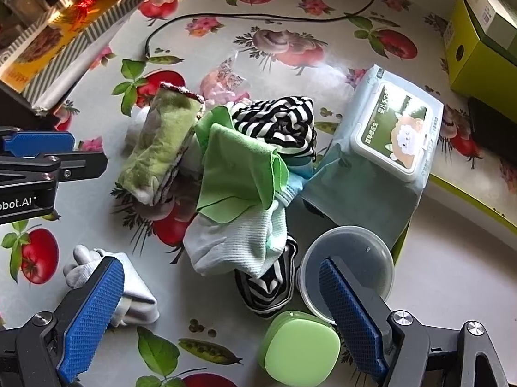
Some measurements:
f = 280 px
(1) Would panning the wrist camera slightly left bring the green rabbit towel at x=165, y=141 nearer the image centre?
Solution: yes
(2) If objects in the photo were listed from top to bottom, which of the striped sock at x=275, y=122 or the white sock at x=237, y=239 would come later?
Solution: the white sock
